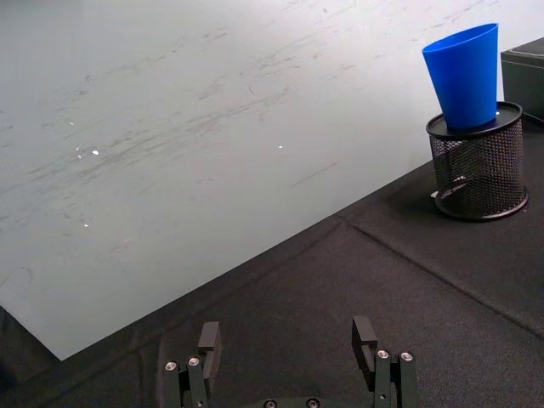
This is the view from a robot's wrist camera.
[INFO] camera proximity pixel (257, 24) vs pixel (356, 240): pixel (356, 240)
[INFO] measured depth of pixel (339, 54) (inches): 26.9
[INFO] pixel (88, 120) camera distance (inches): 23.1
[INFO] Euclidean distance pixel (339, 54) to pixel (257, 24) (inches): 7.1
